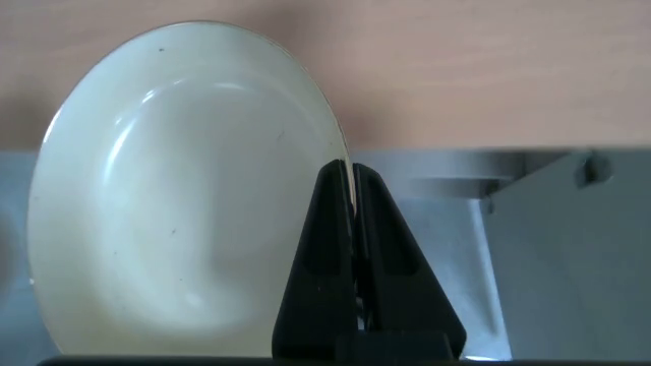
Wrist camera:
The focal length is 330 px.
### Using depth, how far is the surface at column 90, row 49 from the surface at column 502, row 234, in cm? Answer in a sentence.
The 3D distance between the surface at column 90, row 49 and the surface at column 502, row 234 comes to 73 centimeters.

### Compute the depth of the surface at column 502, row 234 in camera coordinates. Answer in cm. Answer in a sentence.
From the lens, the surface at column 502, row 234 is about 67 centimeters away.

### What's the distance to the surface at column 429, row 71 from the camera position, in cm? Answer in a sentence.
Relative to the camera, the surface at column 429, row 71 sits at a depth of 25 centimeters.

